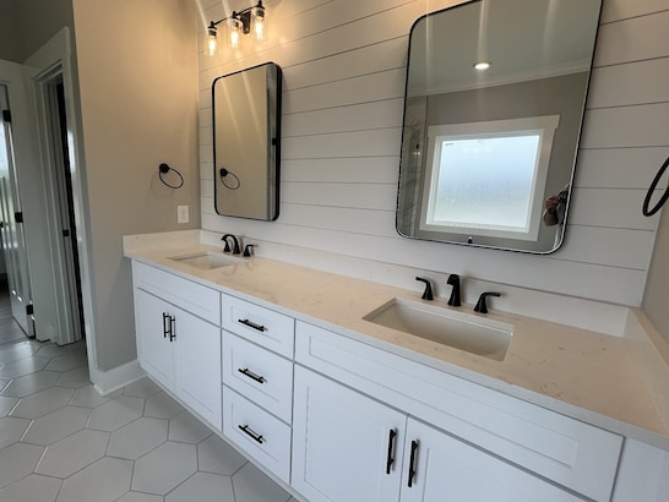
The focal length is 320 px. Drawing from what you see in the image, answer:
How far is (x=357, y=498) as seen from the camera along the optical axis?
1.19 m

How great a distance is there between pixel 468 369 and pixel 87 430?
6.77 feet

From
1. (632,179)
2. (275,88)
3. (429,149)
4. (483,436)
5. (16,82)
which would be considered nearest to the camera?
(483,436)

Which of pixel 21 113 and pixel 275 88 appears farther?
pixel 21 113

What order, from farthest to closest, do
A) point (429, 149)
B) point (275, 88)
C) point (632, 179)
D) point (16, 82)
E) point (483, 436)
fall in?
point (16, 82), point (275, 88), point (429, 149), point (632, 179), point (483, 436)

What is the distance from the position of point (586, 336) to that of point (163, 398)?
7.46ft

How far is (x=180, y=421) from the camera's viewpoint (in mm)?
1881

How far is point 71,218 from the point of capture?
8.25 ft

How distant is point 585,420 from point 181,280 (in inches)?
66.8

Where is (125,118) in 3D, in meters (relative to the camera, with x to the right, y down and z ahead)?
(-1.31, -0.83, 1.92)

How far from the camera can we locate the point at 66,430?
1739 millimetres

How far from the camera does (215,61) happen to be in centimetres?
214

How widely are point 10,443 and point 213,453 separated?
42.3 inches

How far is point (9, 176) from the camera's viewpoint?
7.84ft

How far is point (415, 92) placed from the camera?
1402 mm

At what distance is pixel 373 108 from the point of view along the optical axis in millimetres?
1539

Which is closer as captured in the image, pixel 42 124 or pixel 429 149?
pixel 429 149

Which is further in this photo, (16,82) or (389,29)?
(16,82)

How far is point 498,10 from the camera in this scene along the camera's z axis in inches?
47.6

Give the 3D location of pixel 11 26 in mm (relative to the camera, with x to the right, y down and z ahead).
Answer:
(-2346, -1632, 2155)

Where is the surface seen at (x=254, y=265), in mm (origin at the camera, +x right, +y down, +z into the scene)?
(-490, 82, 1919)

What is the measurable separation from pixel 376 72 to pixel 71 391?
2.68 meters

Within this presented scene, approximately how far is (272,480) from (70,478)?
95cm
